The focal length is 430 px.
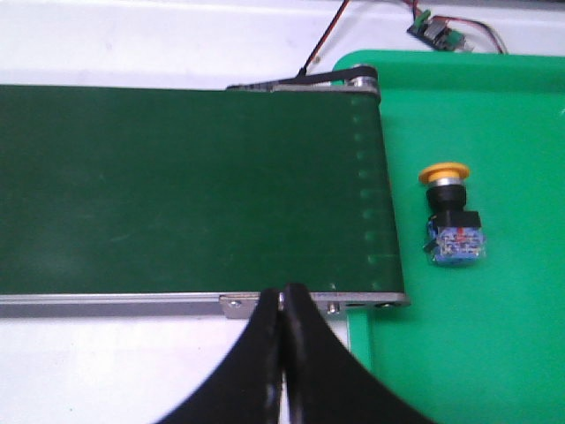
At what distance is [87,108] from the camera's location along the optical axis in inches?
11.83

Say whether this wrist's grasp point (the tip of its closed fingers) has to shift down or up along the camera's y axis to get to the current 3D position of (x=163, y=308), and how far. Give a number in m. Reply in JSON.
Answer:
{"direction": "down", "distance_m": 0.040}

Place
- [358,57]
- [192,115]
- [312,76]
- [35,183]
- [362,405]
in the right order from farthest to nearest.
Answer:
1. [358,57]
2. [312,76]
3. [192,115]
4. [35,183]
5. [362,405]

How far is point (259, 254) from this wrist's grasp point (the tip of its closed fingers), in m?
0.150

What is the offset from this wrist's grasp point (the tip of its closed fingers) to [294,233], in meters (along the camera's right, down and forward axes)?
(0.006, -0.012, 0.156)

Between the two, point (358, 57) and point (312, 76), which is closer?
point (312, 76)

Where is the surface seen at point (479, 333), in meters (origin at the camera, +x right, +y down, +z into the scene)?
(0.145, 0.095, 0.318)

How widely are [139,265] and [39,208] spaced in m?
0.073

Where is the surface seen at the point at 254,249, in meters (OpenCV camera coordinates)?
(-0.015, 0.029, 0.267)

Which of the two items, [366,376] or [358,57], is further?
[358,57]

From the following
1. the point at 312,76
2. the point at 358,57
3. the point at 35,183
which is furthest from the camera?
the point at 358,57

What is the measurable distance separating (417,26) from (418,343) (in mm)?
297

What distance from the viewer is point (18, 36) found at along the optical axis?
0.403m

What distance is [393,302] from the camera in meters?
0.262

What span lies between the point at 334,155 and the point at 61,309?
8.32 inches

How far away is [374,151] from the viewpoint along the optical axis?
11.82 inches

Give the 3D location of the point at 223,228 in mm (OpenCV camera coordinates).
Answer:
(-35, 17, 271)

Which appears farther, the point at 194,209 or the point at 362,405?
the point at 194,209

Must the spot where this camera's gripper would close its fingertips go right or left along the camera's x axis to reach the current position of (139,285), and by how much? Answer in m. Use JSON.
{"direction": "left", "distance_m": 0.084}

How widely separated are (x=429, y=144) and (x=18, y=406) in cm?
36.7

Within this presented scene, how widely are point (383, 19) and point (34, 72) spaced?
332 mm

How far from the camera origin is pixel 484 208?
36.0cm

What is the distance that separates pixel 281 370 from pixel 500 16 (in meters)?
0.483

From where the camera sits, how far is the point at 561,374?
309mm

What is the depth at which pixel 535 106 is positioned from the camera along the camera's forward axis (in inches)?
16.01

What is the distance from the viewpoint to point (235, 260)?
264mm

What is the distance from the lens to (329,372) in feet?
0.240
